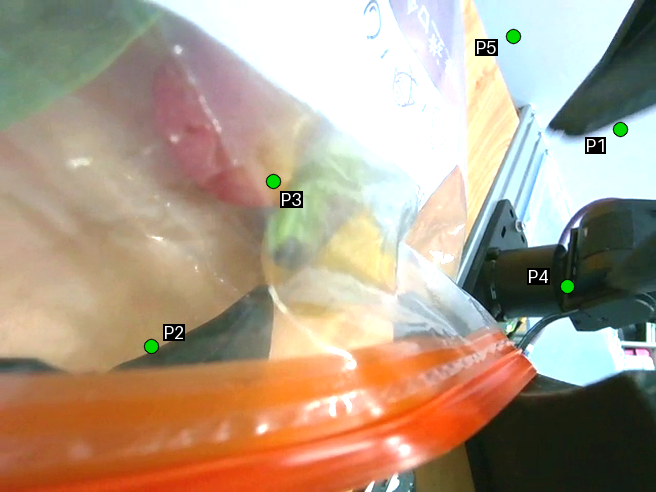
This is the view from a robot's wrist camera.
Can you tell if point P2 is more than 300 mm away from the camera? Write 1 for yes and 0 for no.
0
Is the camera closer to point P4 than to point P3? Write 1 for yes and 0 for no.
0
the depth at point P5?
499 mm
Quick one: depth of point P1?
521 mm
